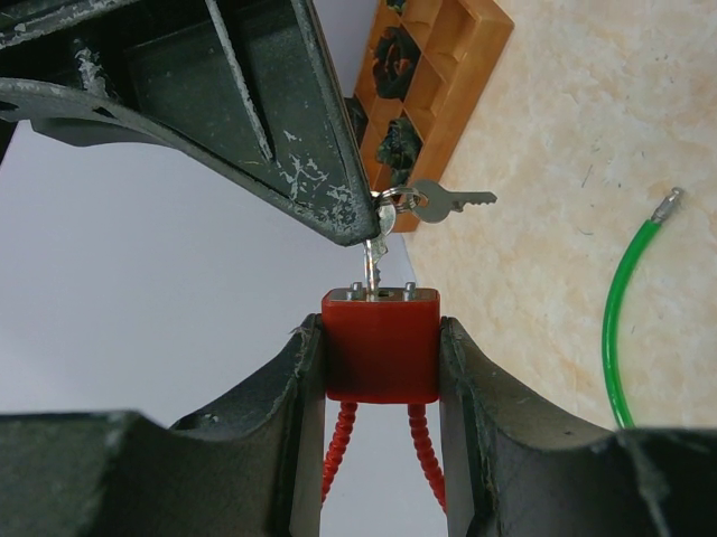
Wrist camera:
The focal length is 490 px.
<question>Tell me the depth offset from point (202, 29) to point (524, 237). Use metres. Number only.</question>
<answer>0.413</answer>
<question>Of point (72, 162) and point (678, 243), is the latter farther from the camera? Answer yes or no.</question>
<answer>No</answer>
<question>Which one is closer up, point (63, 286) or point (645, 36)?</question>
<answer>point (645, 36)</answer>
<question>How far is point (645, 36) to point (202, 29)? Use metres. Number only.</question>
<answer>0.405</answer>
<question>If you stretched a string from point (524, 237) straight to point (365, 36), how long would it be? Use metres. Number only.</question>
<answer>0.470</answer>
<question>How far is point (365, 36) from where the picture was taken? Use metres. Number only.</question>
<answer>0.805</answer>
